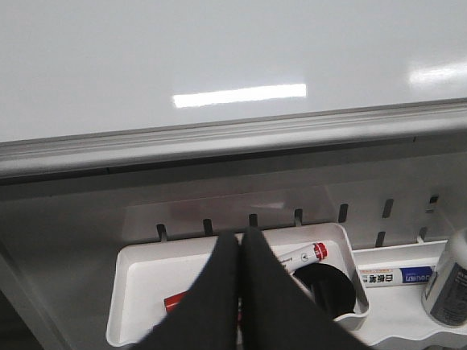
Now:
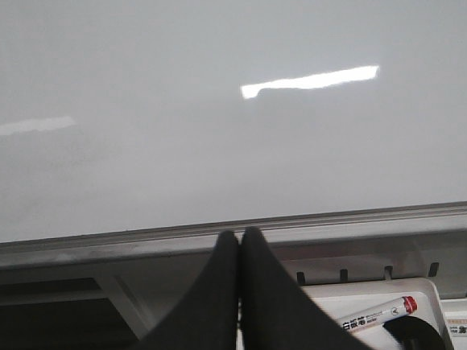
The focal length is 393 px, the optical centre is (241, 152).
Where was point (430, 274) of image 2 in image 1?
[340, 219]
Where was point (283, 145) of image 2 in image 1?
[178, 41]
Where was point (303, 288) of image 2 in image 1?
[210, 238]
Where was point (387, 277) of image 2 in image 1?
[297, 224]
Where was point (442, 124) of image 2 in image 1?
[345, 23]
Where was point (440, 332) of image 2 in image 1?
[351, 279]
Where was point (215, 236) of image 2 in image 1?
[98, 148]
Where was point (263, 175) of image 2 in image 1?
[156, 77]
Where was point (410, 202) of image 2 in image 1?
[313, 109]
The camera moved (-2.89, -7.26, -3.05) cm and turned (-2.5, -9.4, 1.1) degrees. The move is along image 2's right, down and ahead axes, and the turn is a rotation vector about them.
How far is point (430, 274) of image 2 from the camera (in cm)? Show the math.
Match in image 1: (340, 219)
Lens distortion: small
Without the rotation = (340, 219) rotated by (2.5, 9.4, -1.1) degrees = (412, 202)
Disparity in y = 202 - 274 = -72 px
Pixels from centre = 202 - 152 = 50 px
Depth = (focal length * move down - pixels from centre * move ahead) / disparity = (393 * (-7.26) - 50 * (-3.05)) / (-72) = (-2853.18 - (-152.5)) / (-72) = -2700.68 / (-72) = 37.5 cm
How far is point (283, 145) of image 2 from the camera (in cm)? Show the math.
Match in image 1: (178, 41)
Lens distortion: small
Without the rotation = (178, 41) rotated by (2.5, 9.4, -1.1) degrees = (240, 24)
Disparity in y = 24 - 145 = -121 px
Pixels from centre = 24 - 152 = -128 px
Depth = (focal length * move down - pixels from centre * move ahead) / disparity = (393 * (-7.26) - (-128) * (-3.05)) / (-121) = (-2853.18 - 390.4) / (-121) = -3243.58 / (-121) = 26.8 cm
